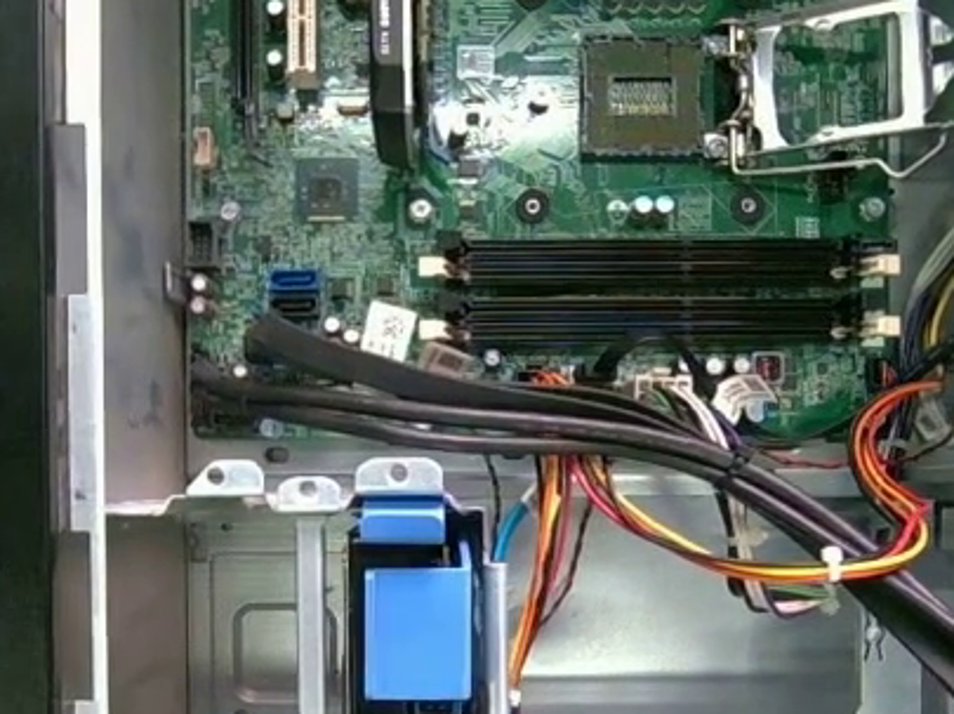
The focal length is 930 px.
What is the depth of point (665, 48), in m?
0.320
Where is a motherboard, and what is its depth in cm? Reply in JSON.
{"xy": [462, 168], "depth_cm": 32.1}
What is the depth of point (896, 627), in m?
0.243
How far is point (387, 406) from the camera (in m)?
0.253
